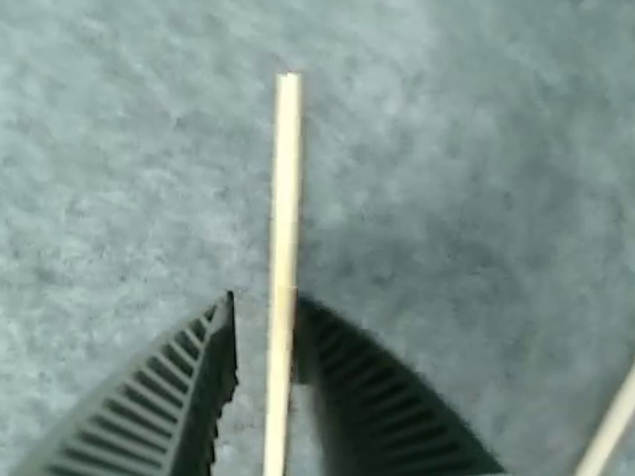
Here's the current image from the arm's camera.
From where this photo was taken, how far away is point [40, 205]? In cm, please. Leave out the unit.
15.0

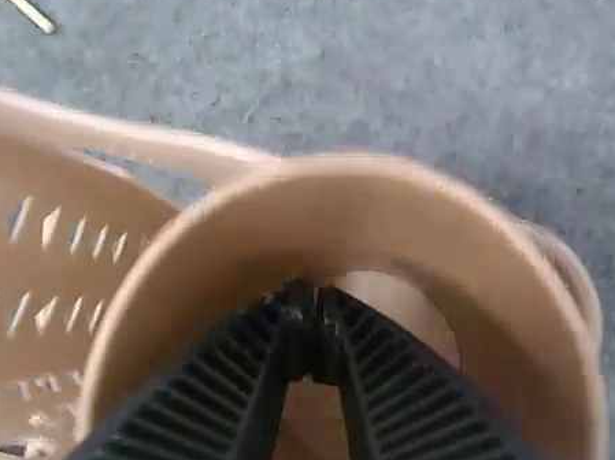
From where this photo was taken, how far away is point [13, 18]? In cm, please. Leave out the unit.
35.6

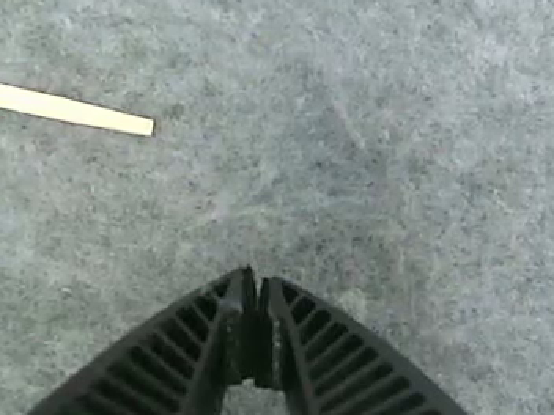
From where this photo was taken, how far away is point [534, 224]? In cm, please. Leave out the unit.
21.9

